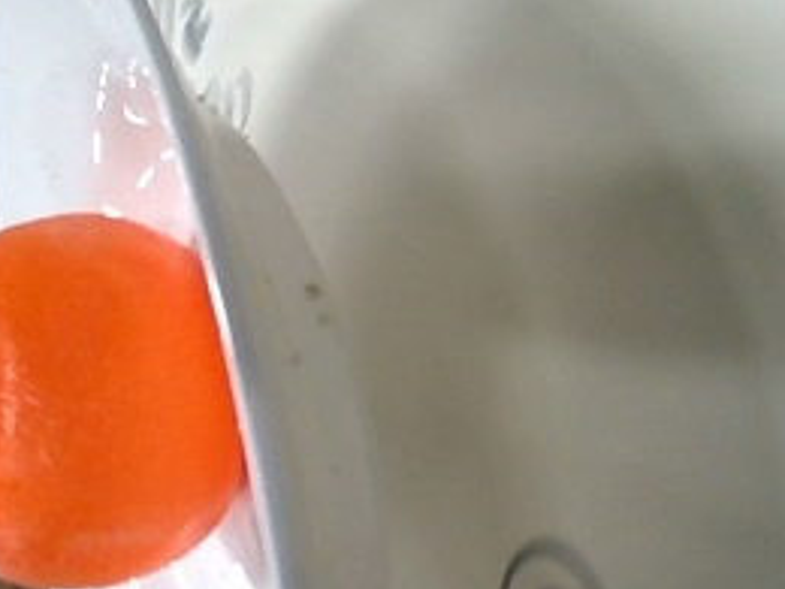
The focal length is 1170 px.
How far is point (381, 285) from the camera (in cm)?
25.1
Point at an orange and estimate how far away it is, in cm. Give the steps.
Location: (70, 342)
Opposite edges: (45, 218), (111, 581)
Span in the image = √((111 − 45)² + (581 − 218)²) = 369 px
Actual span ≈ 6.7 cm
Depth = focal length × actual span ÷ span in the image = 1170 × 6.7 ÷ 369 = 21.2 cm
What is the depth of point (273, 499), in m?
0.138
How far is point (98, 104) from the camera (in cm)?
23.8
